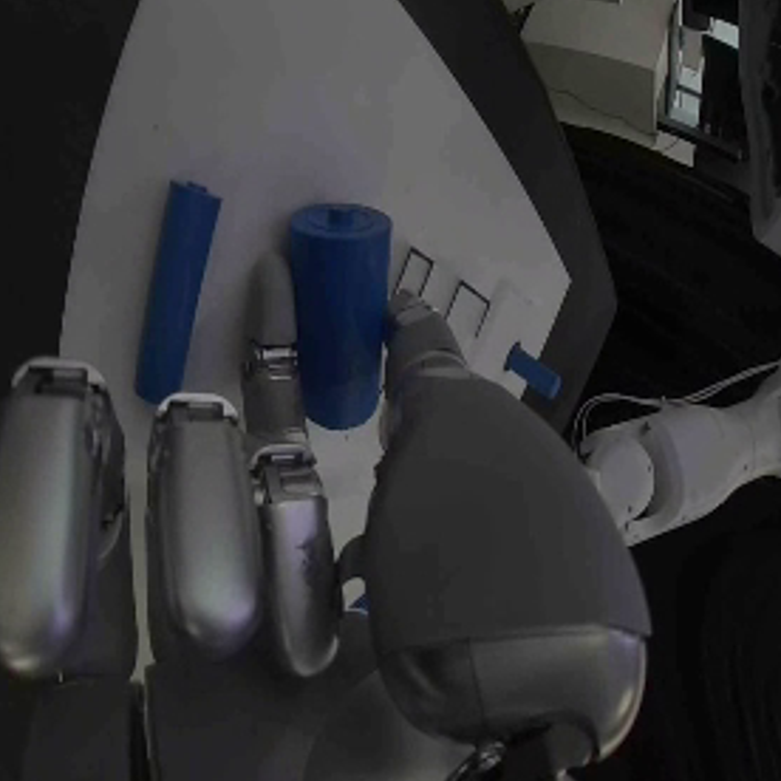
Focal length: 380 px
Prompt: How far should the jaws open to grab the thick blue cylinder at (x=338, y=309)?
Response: approximately 2.9 cm

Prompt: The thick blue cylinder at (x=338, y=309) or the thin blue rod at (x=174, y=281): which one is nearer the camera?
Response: the thin blue rod

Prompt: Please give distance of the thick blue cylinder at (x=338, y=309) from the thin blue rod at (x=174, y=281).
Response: approximately 4.9 cm

